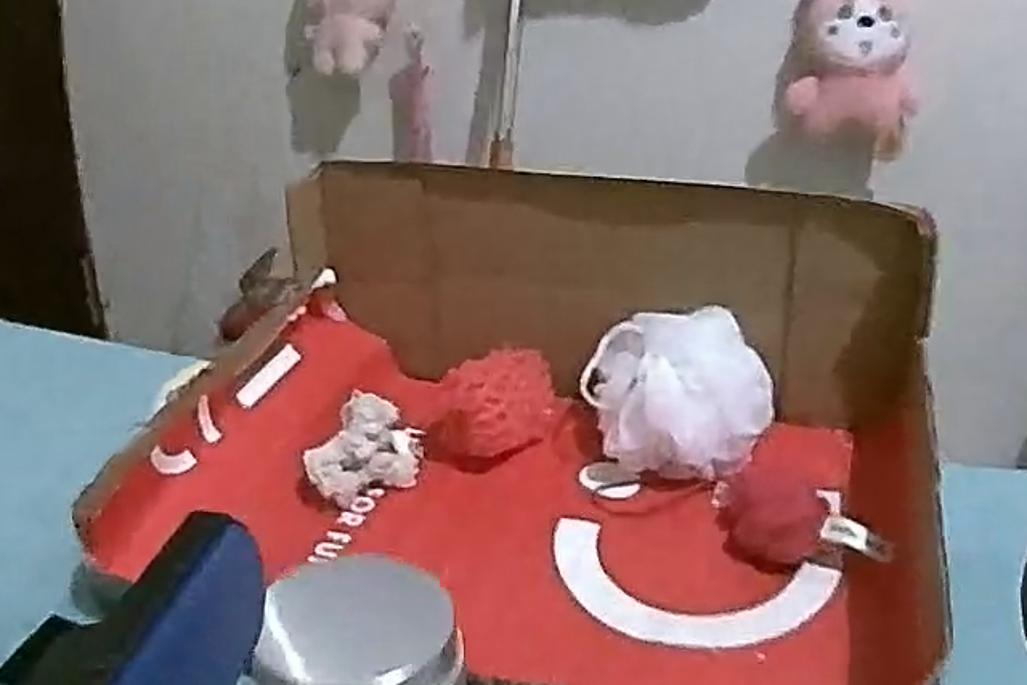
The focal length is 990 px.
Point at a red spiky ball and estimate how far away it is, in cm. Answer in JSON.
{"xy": [495, 406], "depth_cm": 49.0}
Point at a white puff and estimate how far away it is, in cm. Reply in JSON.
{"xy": [684, 392], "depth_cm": 48.9}
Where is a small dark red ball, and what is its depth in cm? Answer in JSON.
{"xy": [775, 515], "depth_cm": 44.0}
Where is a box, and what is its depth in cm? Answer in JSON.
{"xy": [612, 255], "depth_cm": 54.8}
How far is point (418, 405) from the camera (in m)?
0.57
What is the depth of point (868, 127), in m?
1.32
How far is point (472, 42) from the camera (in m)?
1.47
